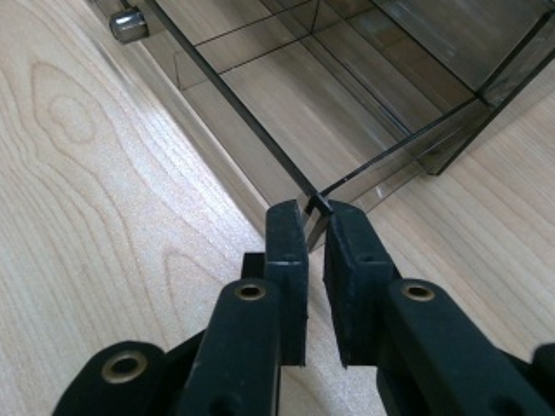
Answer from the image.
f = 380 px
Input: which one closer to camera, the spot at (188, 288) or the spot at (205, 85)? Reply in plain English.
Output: Between the spot at (205, 85) and the spot at (188, 288), the nearer to the camera turns out to be the spot at (188, 288).
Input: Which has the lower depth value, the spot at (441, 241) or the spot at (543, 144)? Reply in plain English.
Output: In the comparison between the spot at (441, 241) and the spot at (543, 144), the closer to the camera is the spot at (441, 241).
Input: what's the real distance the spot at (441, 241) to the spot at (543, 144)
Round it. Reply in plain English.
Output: Measured in 3D, the distance from the spot at (441, 241) to the spot at (543, 144) is 7 centimetres.
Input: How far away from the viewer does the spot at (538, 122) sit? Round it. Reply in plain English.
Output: From where the picture was taken, the spot at (538, 122) is about 17 centimetres away.
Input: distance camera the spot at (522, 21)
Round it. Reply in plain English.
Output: The depth of the spot at (522, 21) is 9 centimetres.
